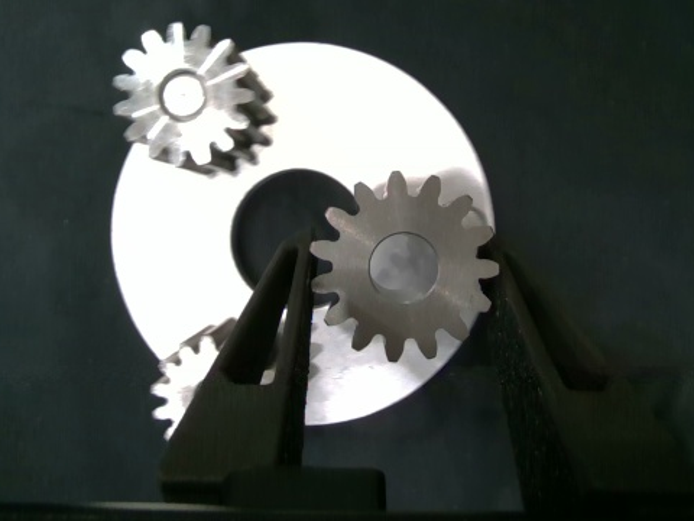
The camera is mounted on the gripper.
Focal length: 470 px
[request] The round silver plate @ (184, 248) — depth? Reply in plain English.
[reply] 16.9 centimetres or so.
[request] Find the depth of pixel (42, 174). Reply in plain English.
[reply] It's 17.7 centimetres away.
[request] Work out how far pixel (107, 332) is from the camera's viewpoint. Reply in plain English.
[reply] The depth is 18.1 centimetres.
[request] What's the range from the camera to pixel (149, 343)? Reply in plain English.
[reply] It's 17.4 centimetres away.
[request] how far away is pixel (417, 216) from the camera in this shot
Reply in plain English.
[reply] Close to 10.4 centimetres.
